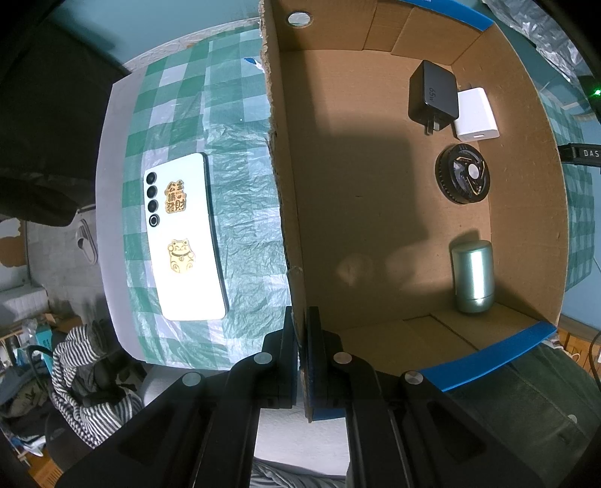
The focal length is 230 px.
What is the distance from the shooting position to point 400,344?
16.1cm

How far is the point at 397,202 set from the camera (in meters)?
0.20

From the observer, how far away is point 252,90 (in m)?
0.19

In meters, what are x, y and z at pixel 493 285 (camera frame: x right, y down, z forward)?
(0.188, 0.031, 0.162)

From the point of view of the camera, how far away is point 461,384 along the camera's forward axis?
90mm

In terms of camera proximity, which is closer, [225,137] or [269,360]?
[269,360]

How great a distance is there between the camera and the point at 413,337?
167 mm

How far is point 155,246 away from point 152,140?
11.7 centimetres

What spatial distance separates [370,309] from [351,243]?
0.07m

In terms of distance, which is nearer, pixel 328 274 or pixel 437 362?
pixel 437 362

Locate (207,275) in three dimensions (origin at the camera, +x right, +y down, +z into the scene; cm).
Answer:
(-8.6, 2.1, 20.5)

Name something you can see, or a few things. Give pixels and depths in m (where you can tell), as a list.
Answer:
- green metal cylinder (472, 276): 0.168 m
- open cardboard box (289, 210)
- black charger (432, 94): 0.146 m
- white phone (184, 241): 0.202 m
- white charger (476, 113)
- black round disc (463, 179): 0.164 m

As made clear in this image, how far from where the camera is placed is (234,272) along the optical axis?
0.21 meters

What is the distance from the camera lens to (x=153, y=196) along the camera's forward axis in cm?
19.7

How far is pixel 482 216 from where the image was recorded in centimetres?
19.3

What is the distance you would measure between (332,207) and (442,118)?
14.2 centimetres

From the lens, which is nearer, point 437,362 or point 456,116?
point 437,362

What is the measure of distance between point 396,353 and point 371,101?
0.749 feet
